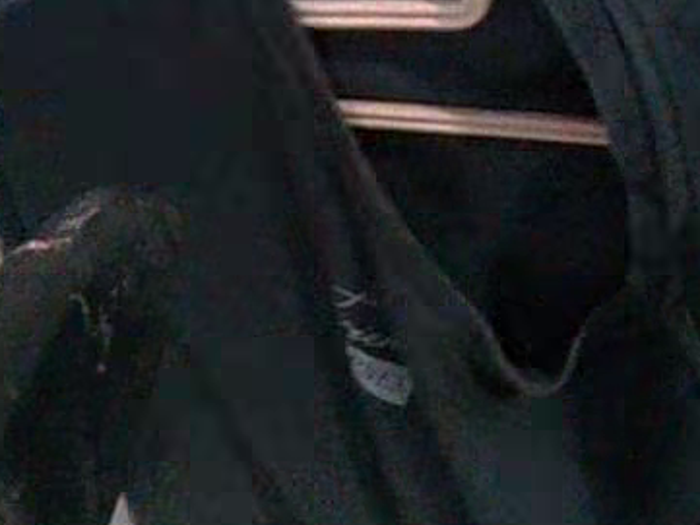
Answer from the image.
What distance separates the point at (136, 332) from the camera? 8.8 centimetres
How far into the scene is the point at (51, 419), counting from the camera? 7.0 centimetres
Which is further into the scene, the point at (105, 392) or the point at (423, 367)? the point at (423, 367)
